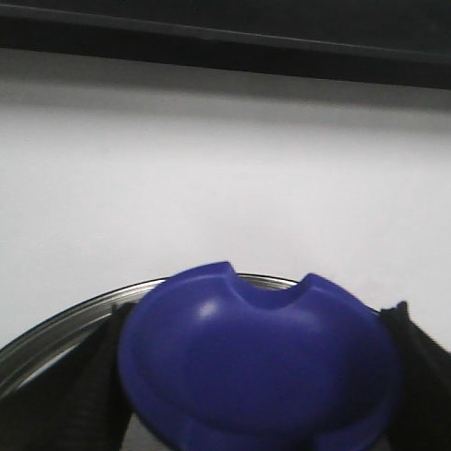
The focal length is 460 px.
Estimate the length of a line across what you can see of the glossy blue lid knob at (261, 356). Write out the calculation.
Physical size ≈ 5.8 cm
Edges: (118, 356), (398, 356)
Apparent size = 398 − 118 = 280 px
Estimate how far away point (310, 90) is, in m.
0.374
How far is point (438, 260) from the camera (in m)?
0.480
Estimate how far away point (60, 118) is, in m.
0.332
